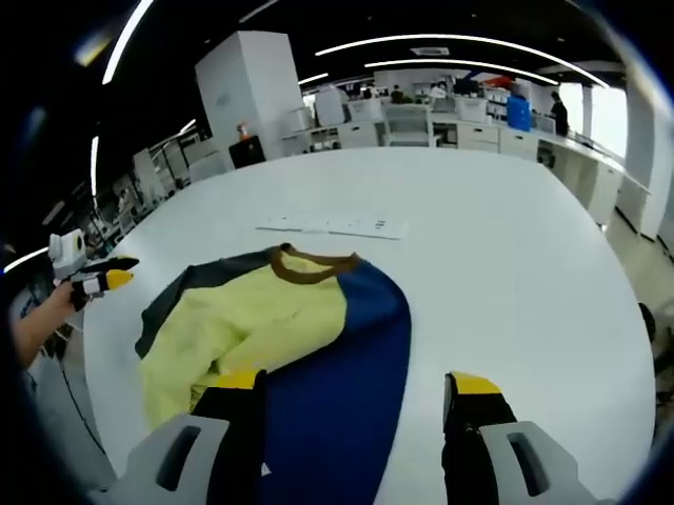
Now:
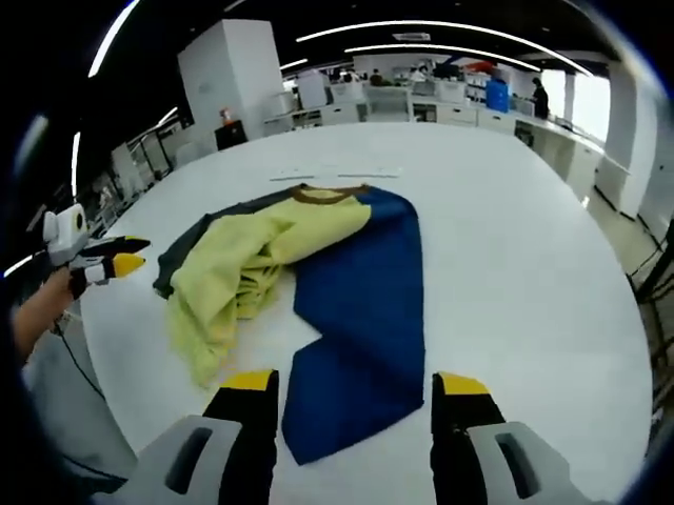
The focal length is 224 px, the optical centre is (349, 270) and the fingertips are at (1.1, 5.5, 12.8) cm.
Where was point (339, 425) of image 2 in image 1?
out of view
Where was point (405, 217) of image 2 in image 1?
[391, 322]
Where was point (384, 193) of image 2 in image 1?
[374, 272]
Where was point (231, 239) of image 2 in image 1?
[189, 337]
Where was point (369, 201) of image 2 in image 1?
[350, 290]
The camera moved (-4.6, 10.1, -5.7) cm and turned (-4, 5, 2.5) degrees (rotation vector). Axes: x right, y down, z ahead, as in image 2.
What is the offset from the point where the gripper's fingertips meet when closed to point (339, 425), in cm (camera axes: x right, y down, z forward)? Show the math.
Match in image 1: out of view, so can't triangulate
Depth by eye: about 13.1 cm
Right of the camera: about -0.7 cm
Down from the camera: about 11.0 cm
From the fingertips = (right, down, depth) - fingertips = (-0.7, 11.0, 13.1) - (1.1, 5.5, 12.8) = (-1.8, 5.5, 0.3) cm
Between the fingers? no
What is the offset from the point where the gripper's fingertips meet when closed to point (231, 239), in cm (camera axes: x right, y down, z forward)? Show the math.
Match in image 1: (189, 337)
Lens distortion: too large to triangulate
Depth by eye: about 21.7 cm
Right of the camera: about -12.8 cm
Down from the camera: about -3.4 cm
From the fingertips = (right, down, depth) - fingertips = (-12.8, -3.4, 21.7) - (1.1, 5.5, 12.8) = (-13.9, -8.9, 8.9) cm
Between the fingers? no
